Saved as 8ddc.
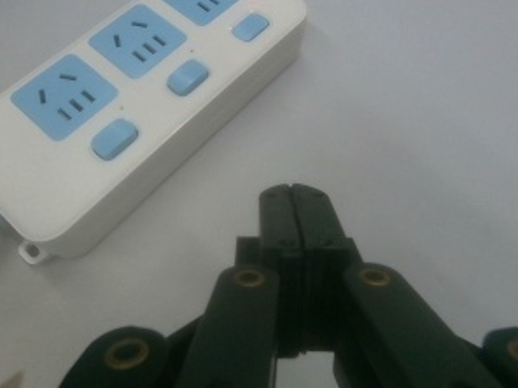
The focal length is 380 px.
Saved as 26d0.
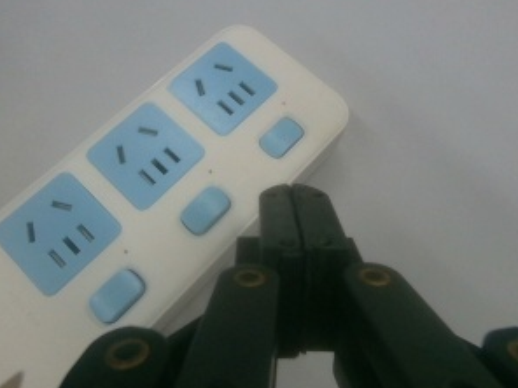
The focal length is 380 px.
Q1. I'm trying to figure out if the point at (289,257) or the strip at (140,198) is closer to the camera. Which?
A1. point at (289,257)

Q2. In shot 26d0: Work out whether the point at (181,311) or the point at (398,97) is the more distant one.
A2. point at (398,97)

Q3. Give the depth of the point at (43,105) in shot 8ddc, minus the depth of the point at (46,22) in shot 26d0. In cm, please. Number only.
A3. -3.8

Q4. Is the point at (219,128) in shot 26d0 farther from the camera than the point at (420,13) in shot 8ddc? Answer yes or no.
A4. no

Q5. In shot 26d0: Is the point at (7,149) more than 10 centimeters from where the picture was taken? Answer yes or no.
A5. yes

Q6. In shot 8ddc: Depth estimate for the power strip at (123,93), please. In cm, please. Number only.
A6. 16.4

